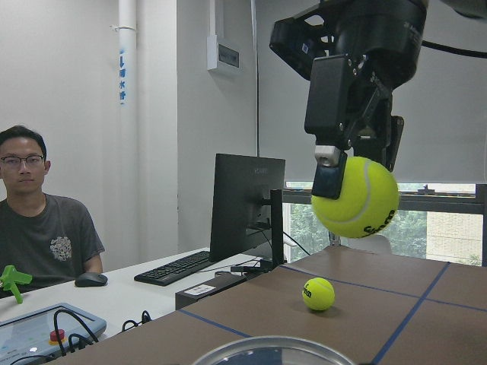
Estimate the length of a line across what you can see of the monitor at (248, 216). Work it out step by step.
Actual span ≈ 31.4 cm
Edge pixels: (247, 250), (252, 157)
Span in pixels = sqrt((252 - 247)^2 + (250 - 157)^2) = 93 px
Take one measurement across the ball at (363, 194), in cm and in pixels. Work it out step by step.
Actual span ≈ 6.6 cm
Edge pixels: (330, 231), (387, 169)
Span in pixels = sqrt((387 - 330)^2 + (231 - 169)^2) = 84 px
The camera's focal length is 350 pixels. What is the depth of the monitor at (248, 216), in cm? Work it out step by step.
Depth = focal length * actual span / span in pixels = 350 * 31.4 / 93 = 118.2 cm
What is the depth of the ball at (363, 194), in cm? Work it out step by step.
Depth = focal length * actual span / span in pixels = 350 * 6.6 / 84 = 27.5 cm
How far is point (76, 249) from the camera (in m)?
1.484
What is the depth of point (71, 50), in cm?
236.0
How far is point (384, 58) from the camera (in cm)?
29.6
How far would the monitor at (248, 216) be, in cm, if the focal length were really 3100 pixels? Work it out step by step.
Depth = focal length * actual span / span in pixels = 3100 * 31.4 / 93 = 1046.7 cm
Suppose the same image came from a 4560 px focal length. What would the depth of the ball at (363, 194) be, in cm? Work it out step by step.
Depth = focal length * actual span / span in pixels = 4560 * 6.6 / 84 = 358.3 cm
